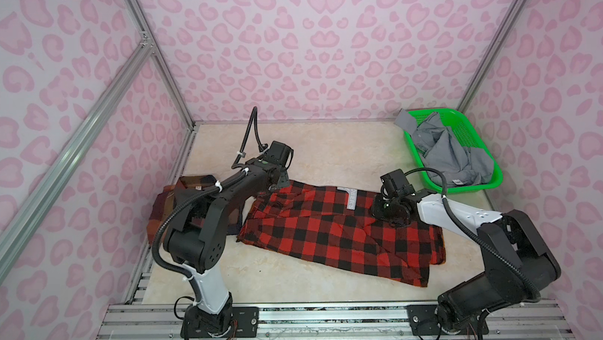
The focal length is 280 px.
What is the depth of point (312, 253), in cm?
85.2
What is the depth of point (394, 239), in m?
0.884
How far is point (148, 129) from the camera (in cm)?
97.4
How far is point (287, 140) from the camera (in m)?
1.168
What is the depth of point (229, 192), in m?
0.546
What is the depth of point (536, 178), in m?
0.849
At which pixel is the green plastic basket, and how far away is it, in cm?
(451, 118), 113.4 cm
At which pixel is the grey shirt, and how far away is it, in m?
(448, 163), 1.038 m
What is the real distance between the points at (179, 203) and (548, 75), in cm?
101.8
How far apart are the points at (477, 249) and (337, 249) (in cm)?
44.2
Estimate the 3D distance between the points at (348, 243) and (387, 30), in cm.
72.2
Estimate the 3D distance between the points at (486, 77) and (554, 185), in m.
0.460
